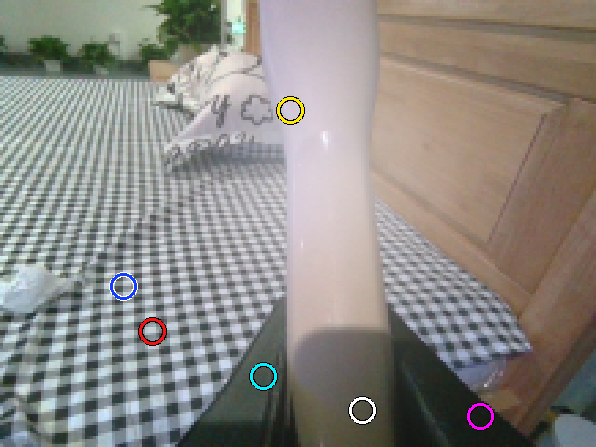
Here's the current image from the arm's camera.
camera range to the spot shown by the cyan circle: 6.8 cm
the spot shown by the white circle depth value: 7.0 cm
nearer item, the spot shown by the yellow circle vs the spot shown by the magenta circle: The spot shown by the magenta circle
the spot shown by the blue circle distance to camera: 43.3 cm
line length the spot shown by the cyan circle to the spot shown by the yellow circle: 7.2 cm
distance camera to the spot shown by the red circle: 38.0 cm
